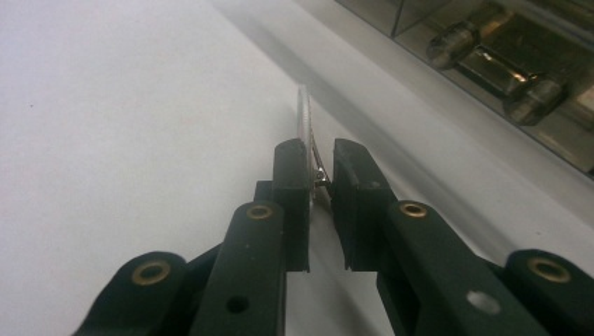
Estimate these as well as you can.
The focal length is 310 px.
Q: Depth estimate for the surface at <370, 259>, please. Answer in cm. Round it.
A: The distance from the camera to the surface at <370, 259> is 8 centimeters.
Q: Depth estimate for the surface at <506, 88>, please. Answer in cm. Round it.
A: The distance from the camera to the surface at <506, 88> is 8 centimeters.
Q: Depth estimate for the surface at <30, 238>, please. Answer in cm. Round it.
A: The distance from the camera to the surface at <30, 238> is 10 centimeters.
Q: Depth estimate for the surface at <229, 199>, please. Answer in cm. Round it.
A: The distance from the camera to the surface at <229, 199> is 11 centimeters.
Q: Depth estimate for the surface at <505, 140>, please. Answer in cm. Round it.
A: The distance from the camera to the surface at <505, 140> is 13 centimeters.
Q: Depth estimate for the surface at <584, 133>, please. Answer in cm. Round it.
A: The distance from the camera to the surface at <584, 133> is 7 centimeters.
